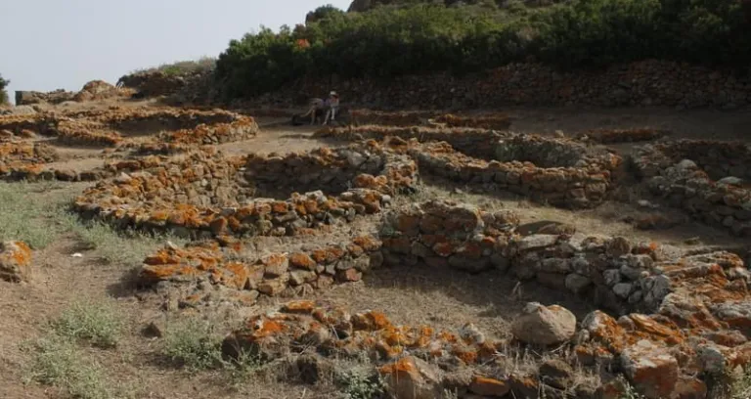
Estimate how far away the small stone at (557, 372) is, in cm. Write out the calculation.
Edge pixels: (539, 374), (572, 374)
Physical size ≈ 19.4 cm
Size in pixels = 572 - 539 = 33 px
Focal length ≈ 680 px
Depth = focal length × physical size / size in pixels = 680 × 19.4 / 33 = 399.8 cm
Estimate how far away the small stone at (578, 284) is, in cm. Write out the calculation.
Edge pixels: (564, 283), (591, 283)
Physical size ≈ 26.0 cm
Size in pixels = 591 - 564 = 27 px
Depth = focal length × physical size / size in pixels = 680 × 26.0 / 27 = 654.8 cm
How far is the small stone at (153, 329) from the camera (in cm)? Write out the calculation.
Edge pixels: (141, 329), (165, 328)
Physical size ≈ 17.6 cm
Size in pixels = √((165 - 141)² + (329 - 328)²) = 24 px
Depth = focal length × physical size / size in pixels = 680 × 17.6 / 24 = 498.7 cm
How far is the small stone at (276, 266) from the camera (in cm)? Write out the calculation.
Edge pixels: (261, 262), (289, 262)
Physical size ≈ 27.0 cm
Size in pixels = 289 - 261 = 28 px
Depth = focal length × physical size / size in pixels = 680 × 27.0 / 28 = 655.7 cm
